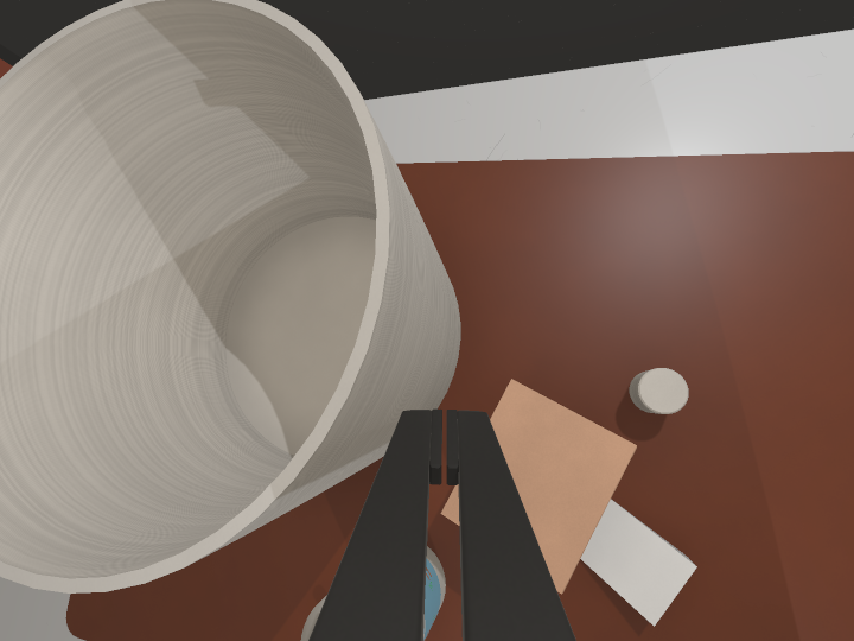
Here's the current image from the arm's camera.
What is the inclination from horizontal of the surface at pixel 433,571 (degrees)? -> roughly 90°
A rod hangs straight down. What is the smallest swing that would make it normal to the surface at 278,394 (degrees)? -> roughly 0°
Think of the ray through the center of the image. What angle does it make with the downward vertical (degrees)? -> roughly 17°
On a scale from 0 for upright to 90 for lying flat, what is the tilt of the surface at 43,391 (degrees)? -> roughly 3°
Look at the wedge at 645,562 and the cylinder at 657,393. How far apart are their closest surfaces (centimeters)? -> roughly 5.7 centimetres
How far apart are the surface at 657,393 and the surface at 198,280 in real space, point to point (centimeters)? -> roughly 31.3 centimetres
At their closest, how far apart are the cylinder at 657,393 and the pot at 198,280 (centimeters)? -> roughly 10.9 centimetres
